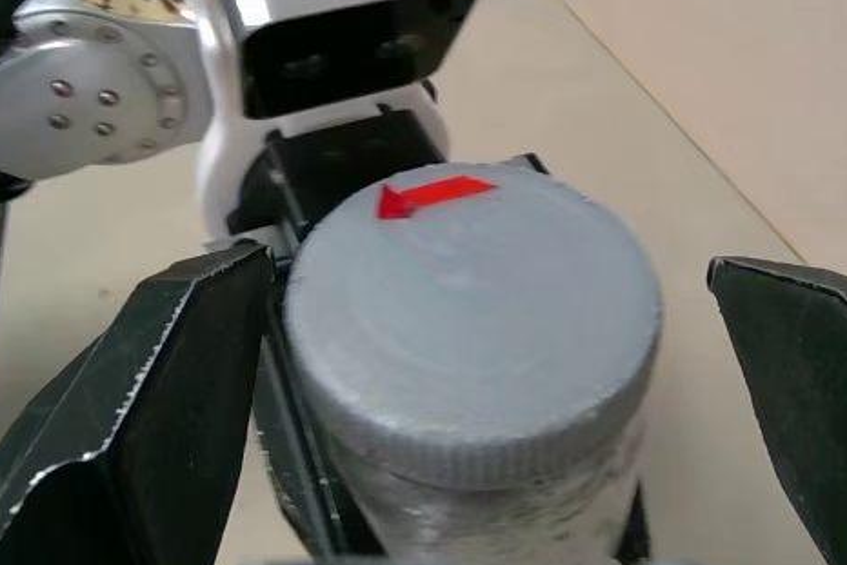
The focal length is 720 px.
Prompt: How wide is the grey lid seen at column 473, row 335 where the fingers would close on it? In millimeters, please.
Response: roughly 44 mm

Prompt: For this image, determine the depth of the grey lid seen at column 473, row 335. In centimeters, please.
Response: roughly 8.2 cm

